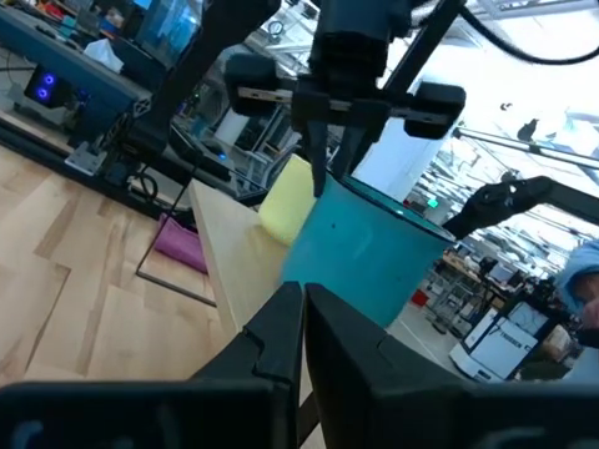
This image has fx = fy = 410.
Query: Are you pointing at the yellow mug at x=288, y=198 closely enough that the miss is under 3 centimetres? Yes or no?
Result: No.
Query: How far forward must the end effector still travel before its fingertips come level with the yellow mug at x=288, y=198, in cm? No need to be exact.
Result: Around 34 centimetres to go.
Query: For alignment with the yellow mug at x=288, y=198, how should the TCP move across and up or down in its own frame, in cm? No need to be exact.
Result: It's 1 centimetre to the right and 7 centimetres down.
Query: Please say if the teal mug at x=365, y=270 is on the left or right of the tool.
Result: Right, that's it.
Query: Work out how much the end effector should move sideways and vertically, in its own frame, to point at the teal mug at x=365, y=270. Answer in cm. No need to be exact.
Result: To center the teal mug at x=365, y=270 on the tool axis, the gripper moves 6 centimetres right and 7 centimetres down.
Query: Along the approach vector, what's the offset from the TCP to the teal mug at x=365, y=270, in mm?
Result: Still 171 millimetres.
